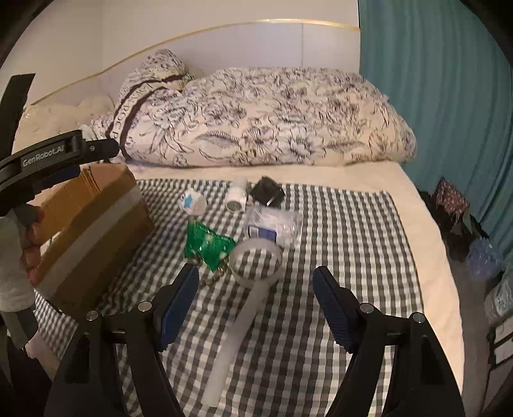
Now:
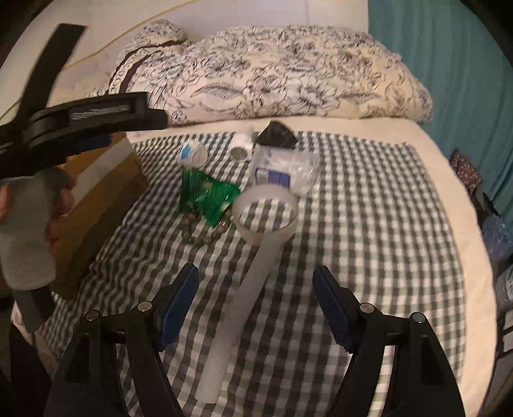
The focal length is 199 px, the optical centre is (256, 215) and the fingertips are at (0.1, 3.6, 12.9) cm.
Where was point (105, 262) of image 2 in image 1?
[118, 294]
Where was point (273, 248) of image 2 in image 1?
[262, 290]
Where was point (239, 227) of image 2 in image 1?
[234, 273]
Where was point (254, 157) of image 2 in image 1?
[247, 212]
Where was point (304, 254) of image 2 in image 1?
[285, 295]
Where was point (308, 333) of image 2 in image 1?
[287, 354]
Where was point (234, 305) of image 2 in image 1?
[232, 330]
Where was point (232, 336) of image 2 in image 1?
[230, 353]
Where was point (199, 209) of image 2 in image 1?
[201, 256]
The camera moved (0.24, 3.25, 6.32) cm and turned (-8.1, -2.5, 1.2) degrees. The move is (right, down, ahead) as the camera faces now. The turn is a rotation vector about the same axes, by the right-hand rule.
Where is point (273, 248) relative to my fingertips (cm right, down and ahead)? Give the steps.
Match in image 1: (262, 290)
Lens distortion: too large to triangulate
Estimated depth ≈ 21.5 cm
Right of the camera ≈ 2.0 cm
Down from the camera ≈ 3.6 cm
From the fingertips = (right, down, depth) - fingertips = (2.0, 3.6, 21.5) - (0.1, 3.6, 12.9) = (1.9, 0.0, 8.6) cm
Between the fingers? no
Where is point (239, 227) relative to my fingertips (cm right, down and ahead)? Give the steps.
Match in image 1: (234, 273)
Lens distortion: too large to triangulate
Estimated depth ≈ 23.1 cm
Right of the camera = (x - centre x) · depth / focal length = (239 - 256) · 23.1 / 199 = -2.0 cm
Down from the camera = (y - centre y) · depth / focal length = (227 - 215) · 23.1 / 199 = 1.4 cm
From the fingertips = (right, down, depth) - fingertips = (-2.0, 1.4, 23.1) - (0.1, 3.6, 12.9) = (-2.1, -2.2, 10.2) cm
Between the fingers? no
